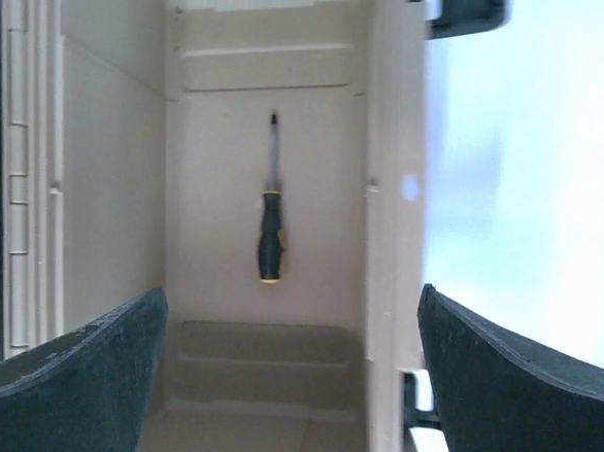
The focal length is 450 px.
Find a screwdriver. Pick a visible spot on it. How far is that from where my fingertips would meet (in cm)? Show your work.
Where the fingertips would meet: at (291, 297), depth ≈ 14.9 cm
Screwdriver: at (269, 249), depth ≈ 40.7 cm
Ahead = object depth - fingertip depth = 40.7 - 14.9 = 25.8 cm
Right of the fingertips ≈ -2.3 cm
Down from the fingertips ≈ -1.5 cm
Distance = √(ahead² + right² + down²) = √(25.8² + (-2.3)² + (-1.5)²) = 25.9 cm
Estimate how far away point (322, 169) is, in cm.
42.0
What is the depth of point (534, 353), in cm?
9.0
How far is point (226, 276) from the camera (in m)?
0.435
